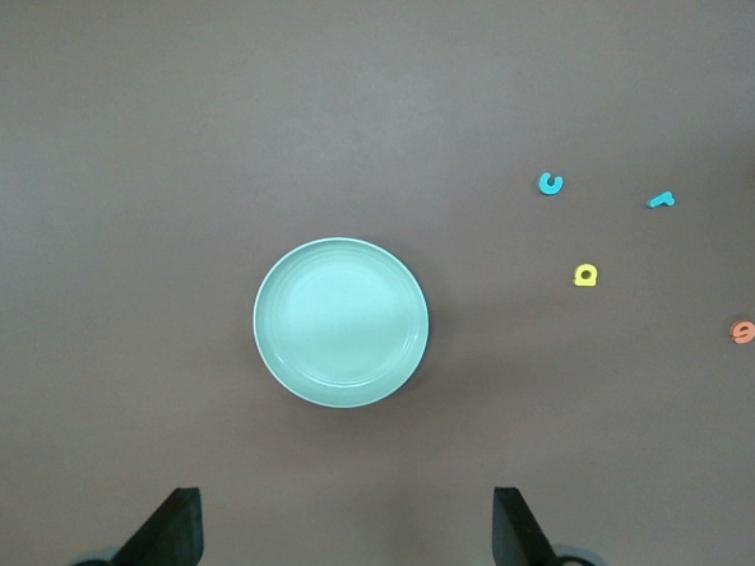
offset fingertips→the mint-green plate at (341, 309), gripper frame, all three axes
A. right by 4 centimetres, then down by 3 centimetres, then forward by 42 centimetres
B. right by 4 centimetres, then up by 3 centimetres, then forward by 42 centimetres
C. left by 4 centimetres, then up by 3 centimetres, then forward by 42 centimetres
D. left by 4 centimetres, then down by 3 centimetres, then forward by 42 centimetres
-> C
